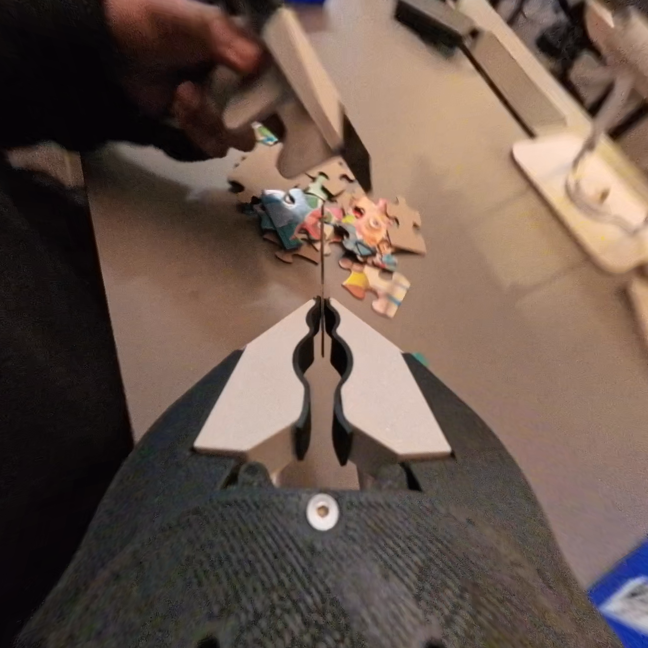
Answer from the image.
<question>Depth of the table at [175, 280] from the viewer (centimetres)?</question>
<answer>22.6</answer>
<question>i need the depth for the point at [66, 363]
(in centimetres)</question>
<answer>18.9</answer>
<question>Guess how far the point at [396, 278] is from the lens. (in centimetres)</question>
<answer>27.1</answer>
